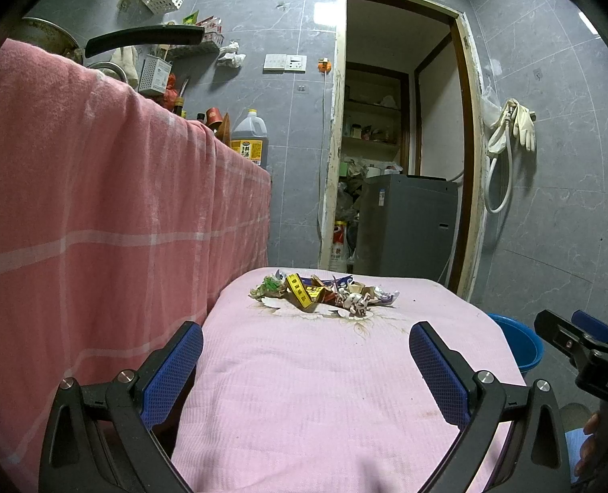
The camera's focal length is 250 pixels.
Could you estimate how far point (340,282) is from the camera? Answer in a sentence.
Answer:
From the viewpoint of this photo, point (340,282) is 45.9 cm away.
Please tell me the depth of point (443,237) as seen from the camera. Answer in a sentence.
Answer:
Point (443,237) is at a depth of 133.6 cm.
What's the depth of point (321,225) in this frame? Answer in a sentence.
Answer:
The distance between the lens and point (321,225) is 94.6 cm.
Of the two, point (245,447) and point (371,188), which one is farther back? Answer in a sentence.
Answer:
From the camera's viewpoint, the farther of point (245,447) and point (371,188) is point (371,188).
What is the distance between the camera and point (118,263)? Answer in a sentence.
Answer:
Point (118,263) is at a depth of 14.8 cm.
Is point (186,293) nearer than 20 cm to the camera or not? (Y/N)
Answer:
N
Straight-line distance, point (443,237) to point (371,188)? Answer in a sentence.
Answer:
Point (443,237) and point (371,188) sit about 55.9 cm from each other.
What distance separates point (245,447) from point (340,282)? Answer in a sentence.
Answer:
The actual distance between point (245,447) and point (340,282) is close to 35.6 cm.
